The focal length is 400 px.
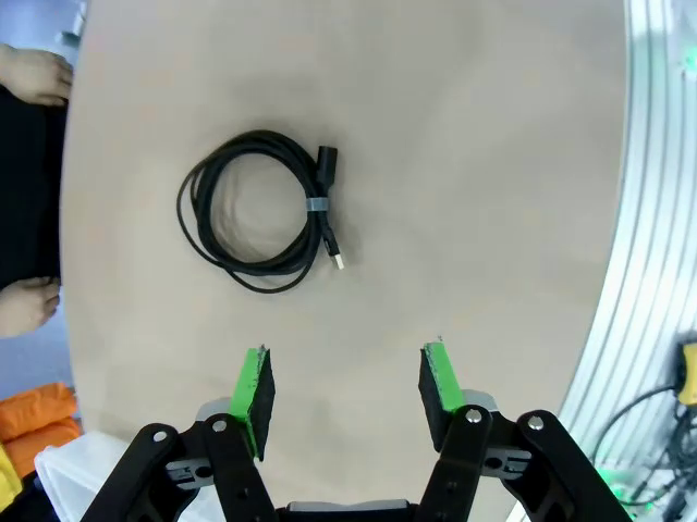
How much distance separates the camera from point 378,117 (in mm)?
309

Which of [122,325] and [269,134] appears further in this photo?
[122,325]

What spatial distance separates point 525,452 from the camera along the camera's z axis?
92 mm

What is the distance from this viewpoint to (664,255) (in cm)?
39.9

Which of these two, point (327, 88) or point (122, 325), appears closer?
point (327, 88)

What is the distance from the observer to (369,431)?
1.209 ft

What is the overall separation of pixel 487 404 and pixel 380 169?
0.241m

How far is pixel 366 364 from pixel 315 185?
0.547 ft

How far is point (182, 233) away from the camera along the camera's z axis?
1.210 ft

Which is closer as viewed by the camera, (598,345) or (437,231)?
(437,231)

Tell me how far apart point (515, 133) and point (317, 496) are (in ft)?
1.398

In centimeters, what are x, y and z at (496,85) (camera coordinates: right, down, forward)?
(12.2, -14.9, 28.3)

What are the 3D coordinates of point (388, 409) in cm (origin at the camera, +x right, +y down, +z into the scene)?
(3.9, 13.5, 35.9)

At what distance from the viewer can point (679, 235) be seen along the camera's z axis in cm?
38.8

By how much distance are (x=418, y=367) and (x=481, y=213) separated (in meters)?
0.146

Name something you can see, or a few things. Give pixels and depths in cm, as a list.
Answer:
- coil (263, 210): 34.6 cm

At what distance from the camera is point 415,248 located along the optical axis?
32.4cm

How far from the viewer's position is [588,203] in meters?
0.285
